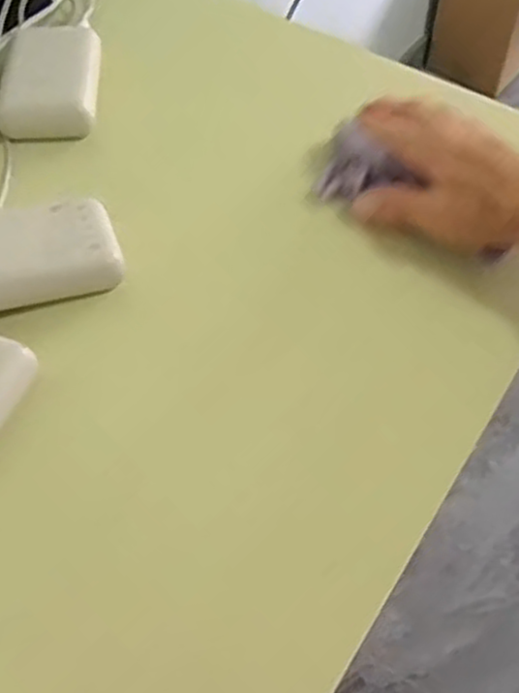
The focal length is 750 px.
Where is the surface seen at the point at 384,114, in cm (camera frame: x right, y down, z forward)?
(8.1, -14.9, 48.8)

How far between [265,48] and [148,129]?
0.381ft

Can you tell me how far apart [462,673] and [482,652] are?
4.4cm

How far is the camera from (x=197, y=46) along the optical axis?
1.901ft

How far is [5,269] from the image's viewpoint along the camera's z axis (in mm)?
425

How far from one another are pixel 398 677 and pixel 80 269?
2.713 feet

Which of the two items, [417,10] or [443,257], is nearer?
[443,257]

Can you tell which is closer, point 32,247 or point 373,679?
point 32,247

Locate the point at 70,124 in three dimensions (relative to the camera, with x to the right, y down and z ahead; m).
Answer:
(-0.129, -0.151, 0.527)

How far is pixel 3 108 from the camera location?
52.7 cm

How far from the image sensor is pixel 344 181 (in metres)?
0.483

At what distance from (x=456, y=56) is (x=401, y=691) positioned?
152.3 cm

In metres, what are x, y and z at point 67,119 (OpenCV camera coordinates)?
(-0.131, -0.154, 0.527)

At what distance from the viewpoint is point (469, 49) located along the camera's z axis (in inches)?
73.20

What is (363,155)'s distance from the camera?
0.474 meters

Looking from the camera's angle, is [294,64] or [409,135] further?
[294,64]

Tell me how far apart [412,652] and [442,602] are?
0.294 ft

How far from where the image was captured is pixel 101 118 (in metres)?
0.536

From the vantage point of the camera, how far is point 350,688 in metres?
1.022

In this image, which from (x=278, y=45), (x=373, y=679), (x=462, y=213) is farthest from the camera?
(x=373, y=679)

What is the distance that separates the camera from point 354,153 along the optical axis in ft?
1.577

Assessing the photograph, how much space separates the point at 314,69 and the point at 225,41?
0.245 ft

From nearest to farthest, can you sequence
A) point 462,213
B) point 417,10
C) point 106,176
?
point 462,213 < point 106,176 < point 417,10
